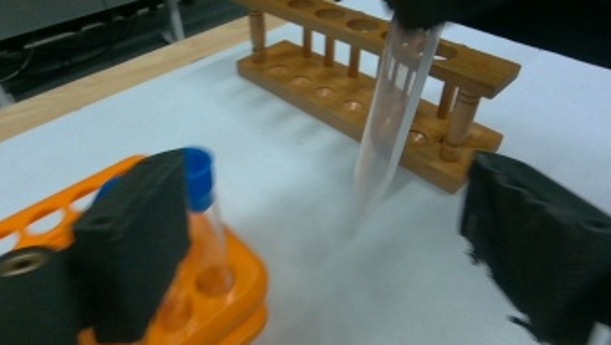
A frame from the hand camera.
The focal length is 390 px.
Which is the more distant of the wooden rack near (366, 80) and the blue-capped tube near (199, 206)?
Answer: the wooden rack
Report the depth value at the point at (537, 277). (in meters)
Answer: approx. 0.071m
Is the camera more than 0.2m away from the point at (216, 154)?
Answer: yes
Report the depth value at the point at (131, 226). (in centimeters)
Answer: approx. 6.9cm
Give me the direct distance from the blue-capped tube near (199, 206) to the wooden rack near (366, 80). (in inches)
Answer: approx. 10.1in
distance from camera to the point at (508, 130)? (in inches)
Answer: approx. 12.8in
